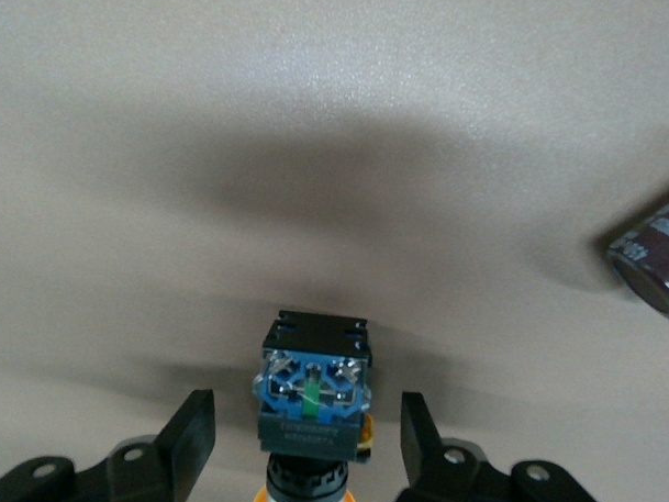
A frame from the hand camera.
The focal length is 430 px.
Q1. How much distance lies between the point at 547,446 and the button at 312,391, point to point?
A) 171 millimetres
B) 59 millimetres
C) 100 millimetres
A1. C)

Q2. How much distance lies between the point at 476,408 and the point at 617,291, point to point?
A) 65 millimetres
B) 43 millimetres
A2. A)

Q3. How much distance lies between the point at 394,120 and the point at 130,115, point to point?
A) 85 millimetres
B) 11 millimetres
C) 22 millimetres
D) 43 millimetres
A3. A)

